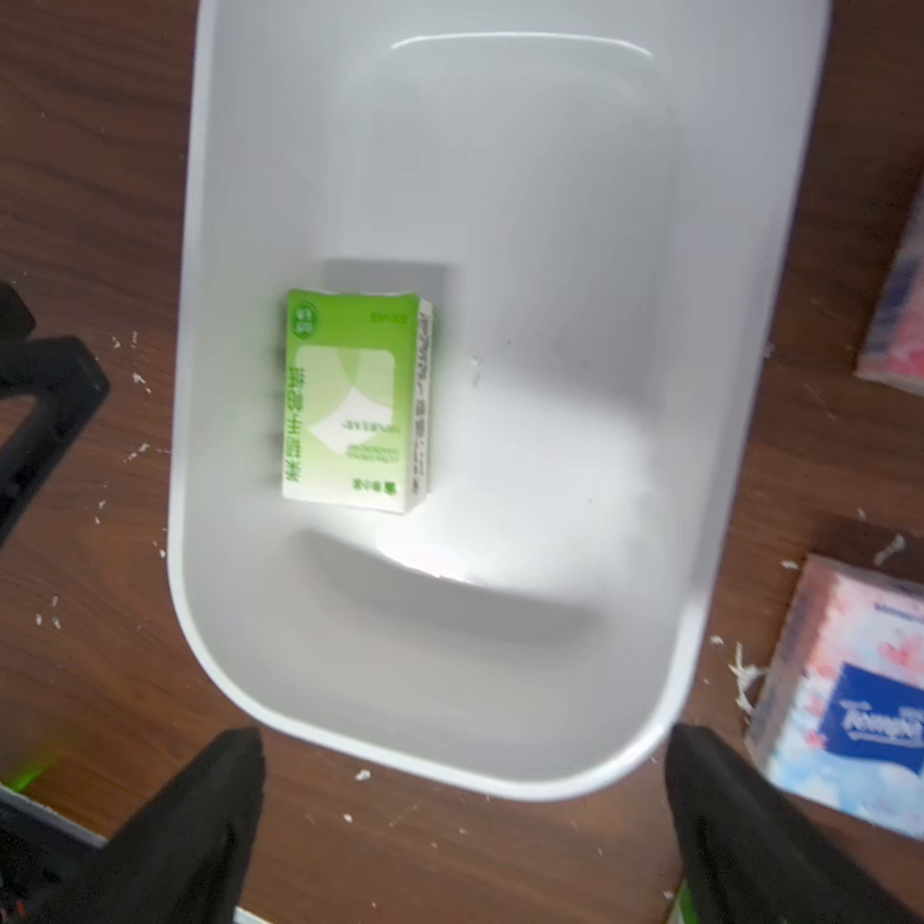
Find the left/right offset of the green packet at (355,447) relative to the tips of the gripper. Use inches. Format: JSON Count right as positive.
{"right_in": -1.5}
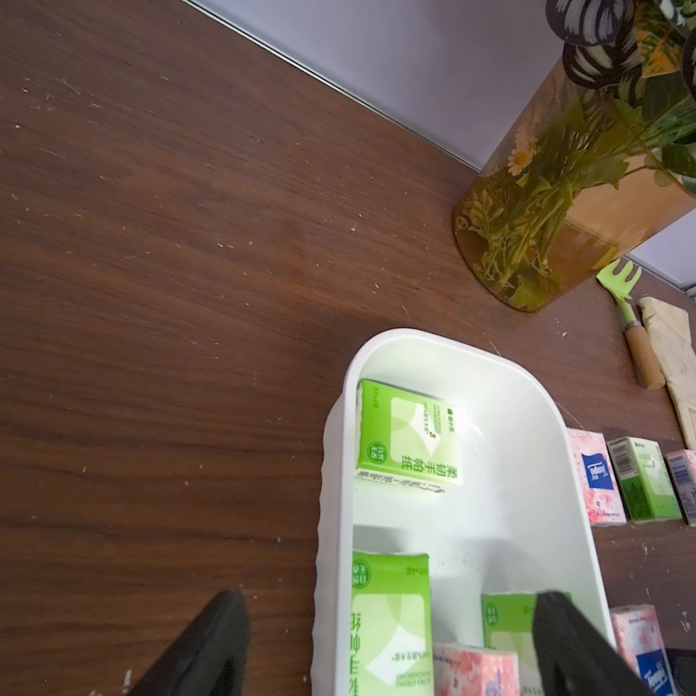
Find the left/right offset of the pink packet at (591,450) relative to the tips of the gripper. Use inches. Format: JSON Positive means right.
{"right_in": 6.6}
